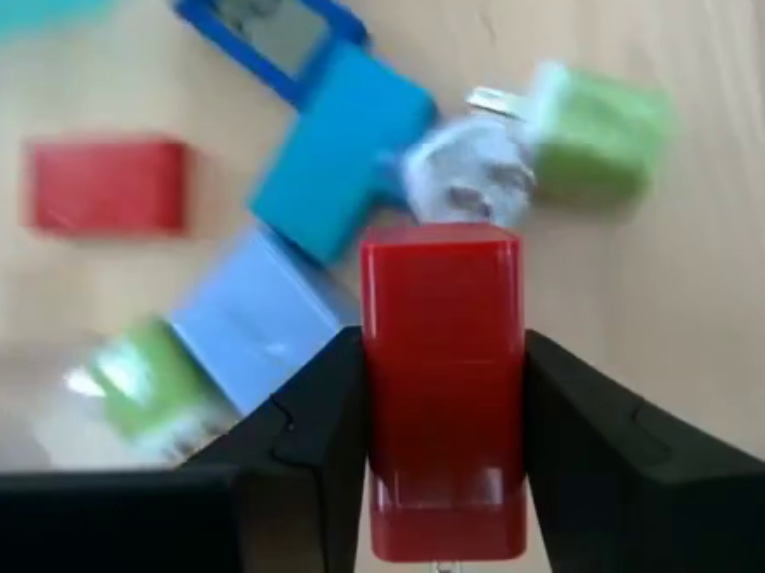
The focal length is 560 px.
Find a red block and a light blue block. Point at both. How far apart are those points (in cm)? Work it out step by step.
Red block: pixel (108, 184), depth ≈ 19.8 cm
Light blue block: pixel (369, 115), depth ≈ 17.2 cm
Gap across the image ≈ 9.5 cm
Depth gap = 19.8 - 17.2 = 2.6 cm
Straight-line distance = √(gap across the image² + depth gap²) = √(9.5² + 2.6²) = 9.8 cm
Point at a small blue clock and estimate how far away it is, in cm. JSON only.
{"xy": [253, 9], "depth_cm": 19.1}
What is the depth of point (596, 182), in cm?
15.0
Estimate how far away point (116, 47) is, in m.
0.219
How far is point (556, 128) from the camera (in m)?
0.144
